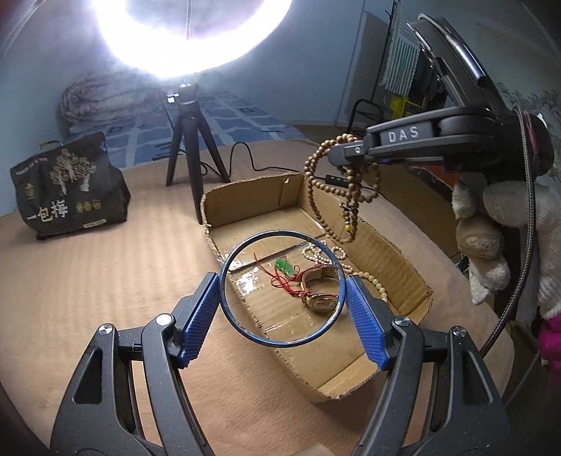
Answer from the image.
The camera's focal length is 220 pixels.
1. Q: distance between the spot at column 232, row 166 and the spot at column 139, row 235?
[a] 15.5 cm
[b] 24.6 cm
b
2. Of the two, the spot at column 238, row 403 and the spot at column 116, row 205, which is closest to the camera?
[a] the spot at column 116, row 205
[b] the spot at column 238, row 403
b
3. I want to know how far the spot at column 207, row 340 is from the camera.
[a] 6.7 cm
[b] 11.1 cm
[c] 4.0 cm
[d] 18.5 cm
d
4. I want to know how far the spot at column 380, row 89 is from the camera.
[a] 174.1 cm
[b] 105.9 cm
a
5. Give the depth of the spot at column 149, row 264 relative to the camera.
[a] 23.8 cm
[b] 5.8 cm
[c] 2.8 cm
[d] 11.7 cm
a
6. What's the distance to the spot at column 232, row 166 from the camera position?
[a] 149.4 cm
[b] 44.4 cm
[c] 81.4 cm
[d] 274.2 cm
b
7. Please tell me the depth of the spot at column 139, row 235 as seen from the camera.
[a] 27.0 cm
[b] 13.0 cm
a
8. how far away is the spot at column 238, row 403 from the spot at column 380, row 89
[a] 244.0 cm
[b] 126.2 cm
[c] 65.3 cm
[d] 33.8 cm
a
